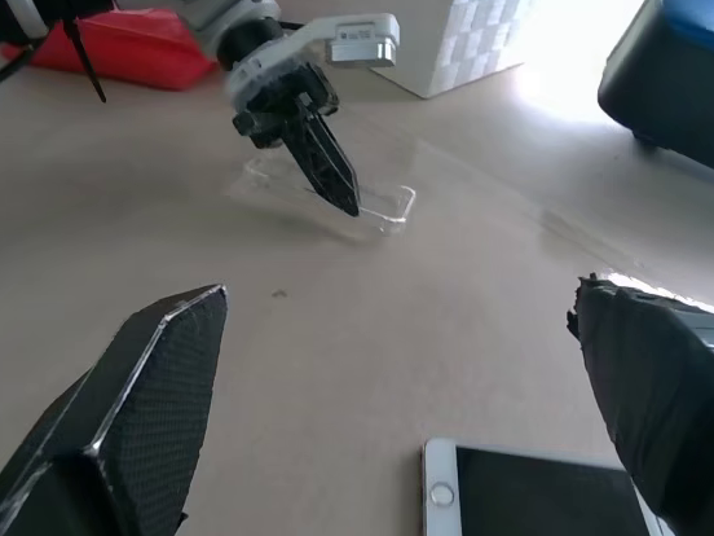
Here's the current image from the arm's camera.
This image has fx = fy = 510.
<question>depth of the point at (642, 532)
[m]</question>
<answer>0.222m.</answer>
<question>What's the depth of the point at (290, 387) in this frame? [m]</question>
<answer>0.257m.</answer>
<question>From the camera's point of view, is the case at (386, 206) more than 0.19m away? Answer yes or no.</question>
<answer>Yes.</answer>
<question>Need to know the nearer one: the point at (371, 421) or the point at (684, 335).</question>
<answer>The point at (684, 335).</answer>
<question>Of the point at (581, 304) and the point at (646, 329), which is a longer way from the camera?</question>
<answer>The point at (581, 304).</answer>
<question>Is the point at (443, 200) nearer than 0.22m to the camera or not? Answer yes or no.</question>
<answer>No.</answer>
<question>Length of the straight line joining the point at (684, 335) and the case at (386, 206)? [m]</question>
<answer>0.311m.</answer>
